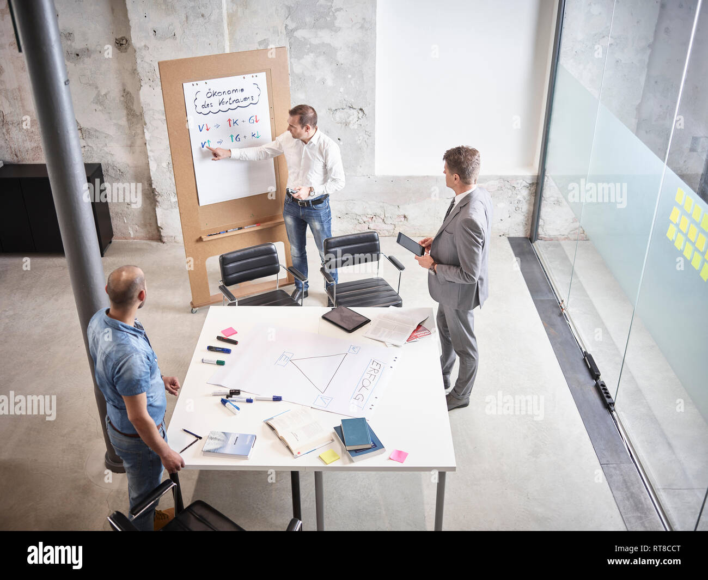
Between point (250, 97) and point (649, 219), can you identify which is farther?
point (250, 97)

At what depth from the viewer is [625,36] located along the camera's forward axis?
15.5 feet

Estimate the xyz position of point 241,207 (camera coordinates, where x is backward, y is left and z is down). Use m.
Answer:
(-5.92, 1.05, -0.77)

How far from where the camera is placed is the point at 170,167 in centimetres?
692

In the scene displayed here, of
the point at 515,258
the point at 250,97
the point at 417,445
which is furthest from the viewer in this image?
the point at 515,258

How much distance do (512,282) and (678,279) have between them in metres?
2.75

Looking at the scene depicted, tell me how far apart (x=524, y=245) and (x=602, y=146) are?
2155 mm

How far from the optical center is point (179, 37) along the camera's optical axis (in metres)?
6.32

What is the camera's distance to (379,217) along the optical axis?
7.39 metres

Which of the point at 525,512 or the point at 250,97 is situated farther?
the point at 250,97

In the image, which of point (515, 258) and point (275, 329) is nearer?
point (275, 329)

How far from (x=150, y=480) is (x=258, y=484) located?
36.7 inches

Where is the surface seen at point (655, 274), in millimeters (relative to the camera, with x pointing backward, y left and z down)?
(-4137, -1973, -103)

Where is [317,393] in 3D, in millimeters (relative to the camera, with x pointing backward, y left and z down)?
(-3713, 216, 608)

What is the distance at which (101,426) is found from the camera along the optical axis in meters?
4.45

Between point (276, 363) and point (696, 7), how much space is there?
10.7 feet

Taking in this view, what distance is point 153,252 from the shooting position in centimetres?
721

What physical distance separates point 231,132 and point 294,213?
90 cm

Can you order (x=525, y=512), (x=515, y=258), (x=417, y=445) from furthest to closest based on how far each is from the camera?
1. (x=515, y=258)
2. (x=525, y=512)
3. (x=417, y=445)

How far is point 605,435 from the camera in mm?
4598

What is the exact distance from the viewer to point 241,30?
646cm

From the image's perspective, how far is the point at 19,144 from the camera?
7.05m
